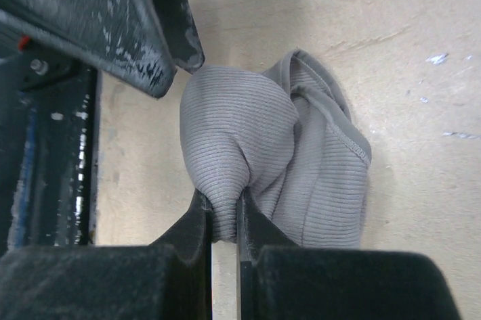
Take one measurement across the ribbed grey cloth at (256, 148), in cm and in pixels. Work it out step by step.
Real size ≈ 8.3 cm
Edge pixels: (182, 148), (370, 148)
Apparent size = 370 − 182 = 188 px
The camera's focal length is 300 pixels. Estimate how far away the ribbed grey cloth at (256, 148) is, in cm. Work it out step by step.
Distance = focal length × real size / apparent size = 300 × 8.3 / 188 = 13.2 cm
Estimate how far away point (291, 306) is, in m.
0.030
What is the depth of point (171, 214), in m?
0.188
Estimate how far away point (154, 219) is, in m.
0.192
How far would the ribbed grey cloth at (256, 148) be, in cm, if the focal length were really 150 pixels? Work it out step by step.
Distance = focal length × real size / apparent size = 150 × 8.3 / 188 = 6.6 cm
